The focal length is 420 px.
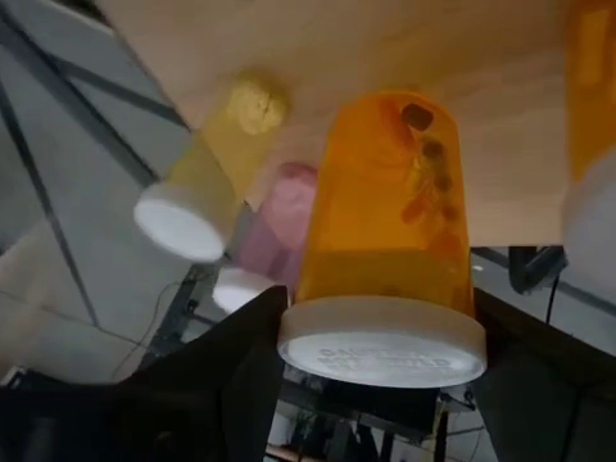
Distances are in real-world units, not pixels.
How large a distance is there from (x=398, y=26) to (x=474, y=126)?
1.57 inches

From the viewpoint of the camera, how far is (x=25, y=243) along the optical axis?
298.8 cm

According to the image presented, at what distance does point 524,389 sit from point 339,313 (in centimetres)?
3.6

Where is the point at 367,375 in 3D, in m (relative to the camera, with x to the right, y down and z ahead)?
(0.014, 0.034, 0.095)

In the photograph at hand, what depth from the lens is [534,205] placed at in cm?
14.6

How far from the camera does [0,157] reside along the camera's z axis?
2.197 m

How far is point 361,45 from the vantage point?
4.68 inches

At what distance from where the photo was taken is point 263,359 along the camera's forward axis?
7.9 cm

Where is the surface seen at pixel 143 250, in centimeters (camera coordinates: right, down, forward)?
(-97.4, 11.9, 254.4)

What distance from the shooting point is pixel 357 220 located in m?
0.095

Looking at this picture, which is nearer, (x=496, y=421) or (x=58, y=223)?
(x=496, y=421)

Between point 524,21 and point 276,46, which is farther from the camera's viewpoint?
point 276,46

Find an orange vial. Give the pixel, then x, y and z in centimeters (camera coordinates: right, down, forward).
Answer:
[389,218], at (1.9, -0.3, 9.3)

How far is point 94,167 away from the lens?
2006mm

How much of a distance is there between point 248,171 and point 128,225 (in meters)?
2.415

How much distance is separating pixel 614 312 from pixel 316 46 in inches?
83.26

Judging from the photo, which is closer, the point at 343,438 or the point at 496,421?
the point at 496,421

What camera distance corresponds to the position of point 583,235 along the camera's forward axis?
0.213 feet
